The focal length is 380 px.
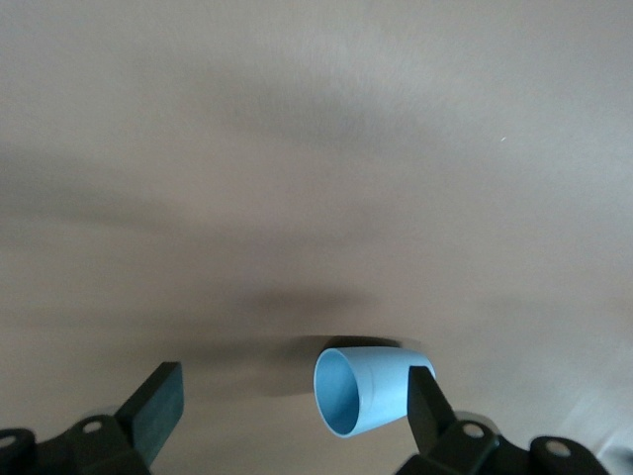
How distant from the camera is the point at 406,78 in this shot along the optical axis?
279mm

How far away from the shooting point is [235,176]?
267 millimetres

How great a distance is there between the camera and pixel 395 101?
28.3cm

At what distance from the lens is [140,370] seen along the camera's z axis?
1.023ft

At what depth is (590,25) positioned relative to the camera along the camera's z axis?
31.5 centimetres

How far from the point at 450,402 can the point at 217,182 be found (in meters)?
0.440

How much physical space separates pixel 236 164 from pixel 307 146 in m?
0.052

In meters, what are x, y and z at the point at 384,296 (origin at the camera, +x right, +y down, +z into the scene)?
(0.063, 0.053, 0.375)

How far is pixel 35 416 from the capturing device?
11.65 inches

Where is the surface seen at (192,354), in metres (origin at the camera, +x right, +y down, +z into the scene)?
(-0.108, 0.096, 0.323)

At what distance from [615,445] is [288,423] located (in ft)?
2.934

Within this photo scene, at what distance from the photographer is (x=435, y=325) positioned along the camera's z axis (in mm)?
427

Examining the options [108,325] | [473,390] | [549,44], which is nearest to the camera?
[108,325]

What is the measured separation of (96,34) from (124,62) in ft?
0.058

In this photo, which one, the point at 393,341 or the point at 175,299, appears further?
the point at 393,341

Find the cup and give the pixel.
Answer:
[360, 391]

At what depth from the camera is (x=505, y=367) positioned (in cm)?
53.0

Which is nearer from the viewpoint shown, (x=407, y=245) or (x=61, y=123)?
(x=61, y=123)
